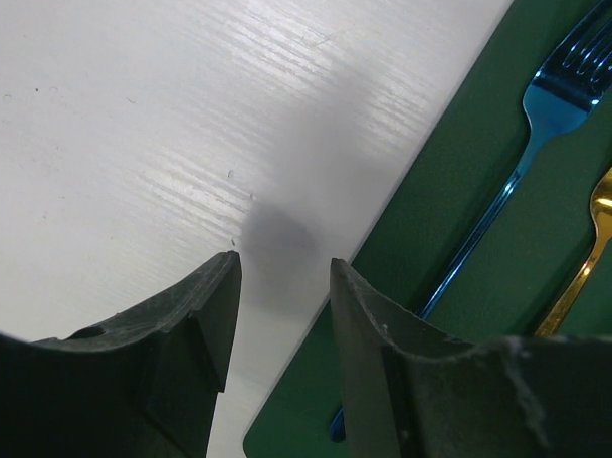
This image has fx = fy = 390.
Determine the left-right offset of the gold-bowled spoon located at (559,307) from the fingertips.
Should be 11.0 cm right.
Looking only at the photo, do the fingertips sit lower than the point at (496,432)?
No.
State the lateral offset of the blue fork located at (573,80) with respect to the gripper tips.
Just about 9.9 cm right.
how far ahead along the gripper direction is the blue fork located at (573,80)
Estimated 4.0 cm.
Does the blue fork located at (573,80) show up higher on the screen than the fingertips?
Yes.
